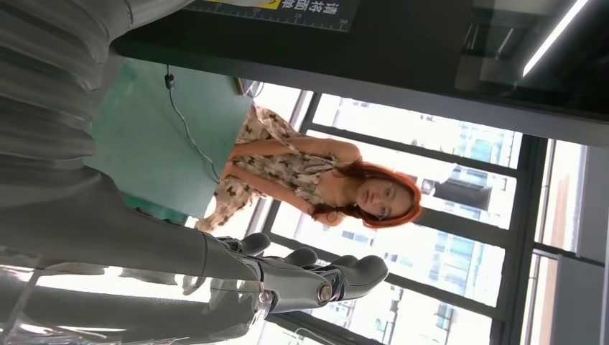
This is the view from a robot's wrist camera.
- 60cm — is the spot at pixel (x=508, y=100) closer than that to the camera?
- Yes
